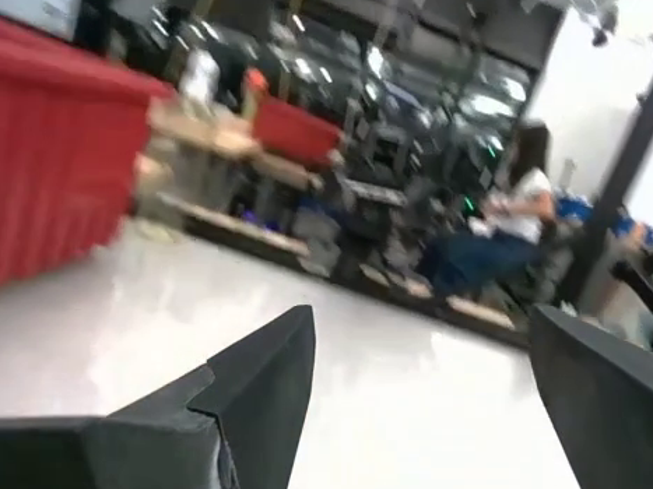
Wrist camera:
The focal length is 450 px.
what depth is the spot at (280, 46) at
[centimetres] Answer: ~475.0 cm
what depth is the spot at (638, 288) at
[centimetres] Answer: ~82.2 cm
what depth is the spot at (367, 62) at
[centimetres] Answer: ~490.6 cm
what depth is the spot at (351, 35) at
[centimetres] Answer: ~483.0 cm
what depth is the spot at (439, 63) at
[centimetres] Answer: ~503.3 cm
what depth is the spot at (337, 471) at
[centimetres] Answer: ~37.1 cm
